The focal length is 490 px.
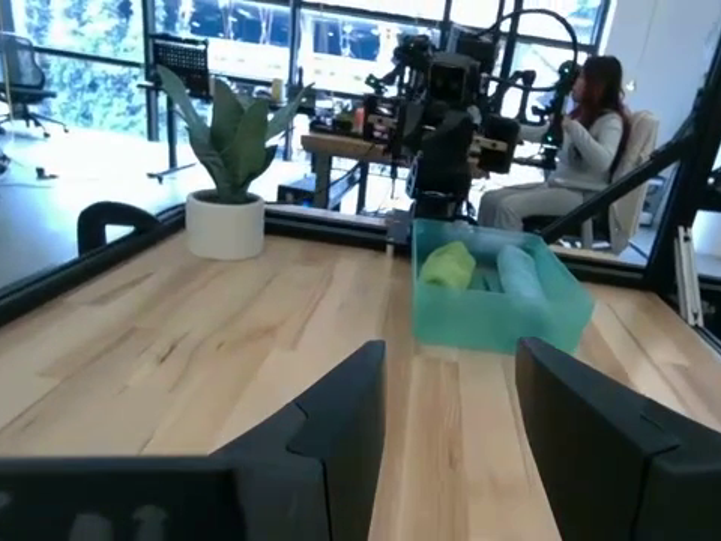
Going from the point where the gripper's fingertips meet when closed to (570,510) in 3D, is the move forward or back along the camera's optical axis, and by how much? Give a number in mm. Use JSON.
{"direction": "back", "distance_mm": 31}

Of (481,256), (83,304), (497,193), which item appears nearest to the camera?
(83,304)

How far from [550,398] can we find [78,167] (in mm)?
4428

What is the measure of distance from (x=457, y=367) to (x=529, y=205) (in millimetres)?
1792

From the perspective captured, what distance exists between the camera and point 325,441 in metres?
0.06

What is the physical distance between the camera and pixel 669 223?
0.69m

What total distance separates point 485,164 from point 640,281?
33.9cm

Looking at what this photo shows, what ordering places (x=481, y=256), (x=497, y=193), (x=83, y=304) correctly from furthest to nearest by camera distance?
(x=497, y=193) → (x=481, y=256) → (x=83, y=304)

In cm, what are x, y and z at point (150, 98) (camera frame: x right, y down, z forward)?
(-168.5, -139.5, 410.2)

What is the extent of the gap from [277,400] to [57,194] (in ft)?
11.65

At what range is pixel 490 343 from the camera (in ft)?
1.59

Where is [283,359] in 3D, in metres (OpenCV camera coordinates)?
(-0.067, 0.079, 0.436)

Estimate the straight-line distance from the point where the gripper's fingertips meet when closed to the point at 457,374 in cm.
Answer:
35.1

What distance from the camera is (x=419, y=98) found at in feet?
1.92

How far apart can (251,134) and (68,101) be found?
172.23 inches

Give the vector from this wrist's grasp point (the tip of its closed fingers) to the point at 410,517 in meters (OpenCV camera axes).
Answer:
(0.010, 0.128, 0.179)

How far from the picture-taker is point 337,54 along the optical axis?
3616 millimetres

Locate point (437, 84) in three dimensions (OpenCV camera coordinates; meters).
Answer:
(0.092, -0.218, 0.568)

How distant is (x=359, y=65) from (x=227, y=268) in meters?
3.36

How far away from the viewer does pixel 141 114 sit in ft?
13.63

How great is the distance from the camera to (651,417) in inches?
2.52

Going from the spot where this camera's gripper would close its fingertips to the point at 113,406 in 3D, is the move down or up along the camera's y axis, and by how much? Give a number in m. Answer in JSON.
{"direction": "down", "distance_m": 0.076}

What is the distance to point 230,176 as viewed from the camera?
0.64m

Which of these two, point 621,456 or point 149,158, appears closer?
point 621,456

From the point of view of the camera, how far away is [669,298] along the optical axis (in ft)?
2.24

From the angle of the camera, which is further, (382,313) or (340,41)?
(340,41)

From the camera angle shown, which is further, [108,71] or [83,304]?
[108,71]
